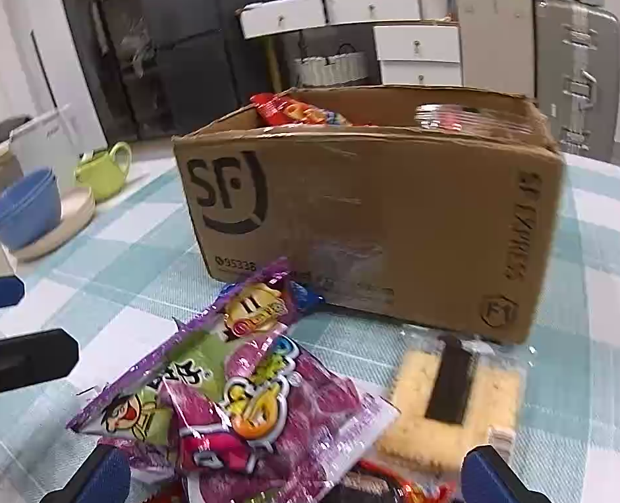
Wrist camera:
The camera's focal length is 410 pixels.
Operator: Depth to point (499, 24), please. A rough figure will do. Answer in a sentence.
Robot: It's about 1415 mm away.
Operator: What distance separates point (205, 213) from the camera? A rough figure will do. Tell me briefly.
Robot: 256 mm from the camera.
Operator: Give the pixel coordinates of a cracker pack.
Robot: (454, 402)
